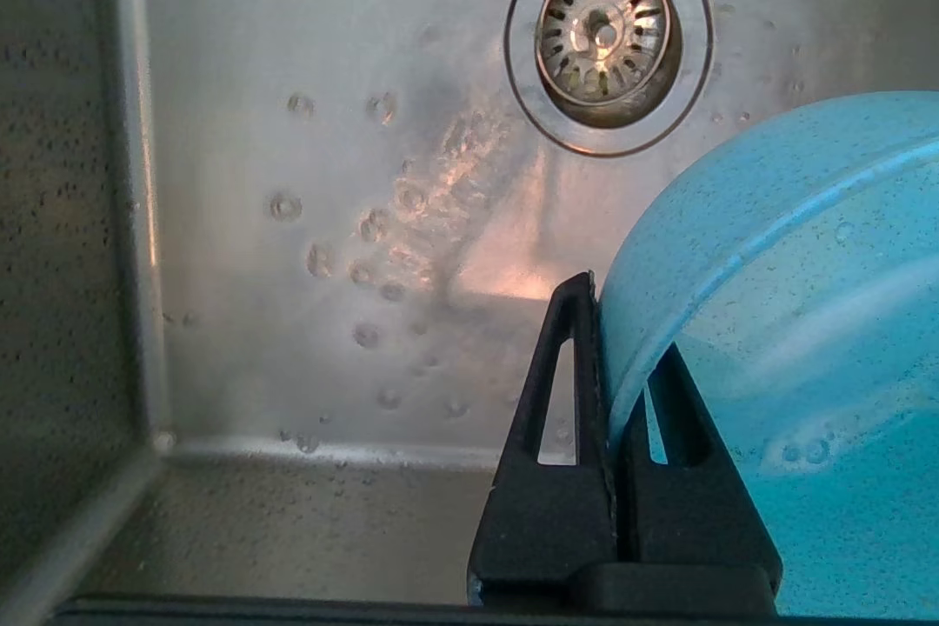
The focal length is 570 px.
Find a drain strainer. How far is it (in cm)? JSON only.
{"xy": [608, 40], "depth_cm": 32.2}
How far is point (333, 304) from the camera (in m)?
0.34
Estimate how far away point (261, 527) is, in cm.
30.4
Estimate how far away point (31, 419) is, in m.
0.24
